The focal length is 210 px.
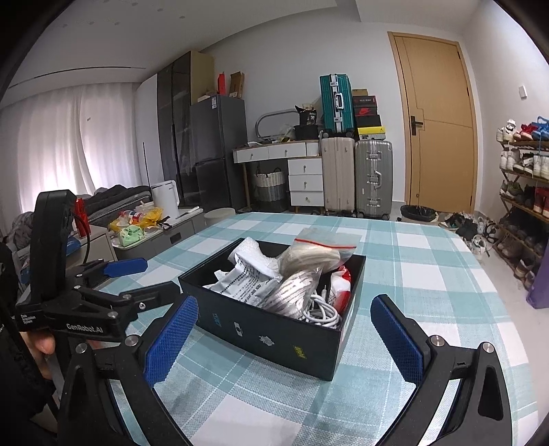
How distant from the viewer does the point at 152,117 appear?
7.907 ft

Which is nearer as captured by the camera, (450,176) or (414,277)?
(414,277)

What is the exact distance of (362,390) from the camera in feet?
0.465

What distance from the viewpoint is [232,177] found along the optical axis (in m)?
2.328

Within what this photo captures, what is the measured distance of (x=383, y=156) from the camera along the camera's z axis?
1.580 meters

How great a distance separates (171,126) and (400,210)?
2.974m

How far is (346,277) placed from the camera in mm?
227

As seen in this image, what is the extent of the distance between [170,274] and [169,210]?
85.4cm

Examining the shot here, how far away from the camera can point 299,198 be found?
6.890 feet

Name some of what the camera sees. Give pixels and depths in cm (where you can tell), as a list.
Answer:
- coiled white cable (321, 314)
- red seal (325, 245): 20.6 cm

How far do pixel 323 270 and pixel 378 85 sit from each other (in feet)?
7.980

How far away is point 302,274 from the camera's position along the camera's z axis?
7.50 inches

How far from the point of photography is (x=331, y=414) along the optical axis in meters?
0.125

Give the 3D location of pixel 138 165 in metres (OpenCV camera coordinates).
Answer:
(-2.577, -1.269, 2.907)

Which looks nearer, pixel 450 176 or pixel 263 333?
pixel 263 333

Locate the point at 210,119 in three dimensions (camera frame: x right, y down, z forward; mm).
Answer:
(-865, -1374, 2072)

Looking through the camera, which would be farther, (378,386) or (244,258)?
(244,258)

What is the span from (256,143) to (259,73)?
43.41 inches
